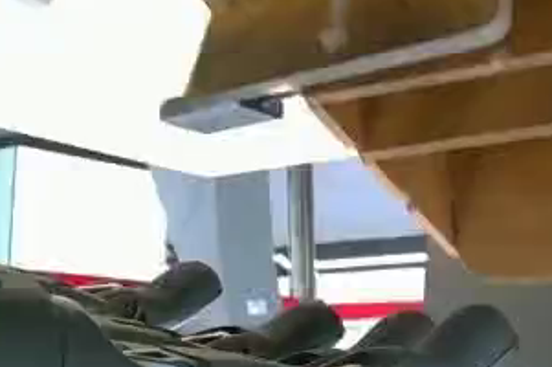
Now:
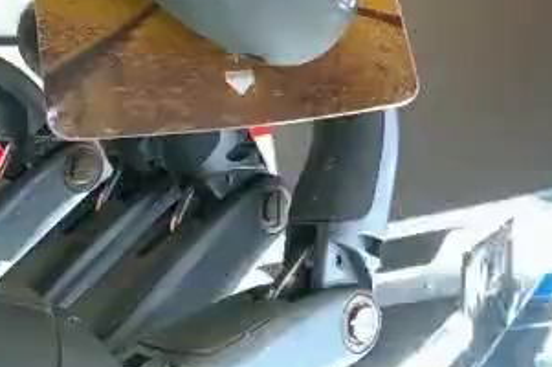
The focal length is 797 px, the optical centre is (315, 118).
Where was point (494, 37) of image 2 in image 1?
out of view
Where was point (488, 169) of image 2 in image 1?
out of view
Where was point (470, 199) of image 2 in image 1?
out of view
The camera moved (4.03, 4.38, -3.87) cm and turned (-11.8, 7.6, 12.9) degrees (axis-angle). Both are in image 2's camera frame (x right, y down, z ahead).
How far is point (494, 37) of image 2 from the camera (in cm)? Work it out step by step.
In image 1: out of view, so can't triangulate
Depth ≈ 33.0 cm
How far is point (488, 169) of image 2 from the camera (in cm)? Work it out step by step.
In image 1: out of view, so can't triangulate
Depth ≈ 32.7 cm
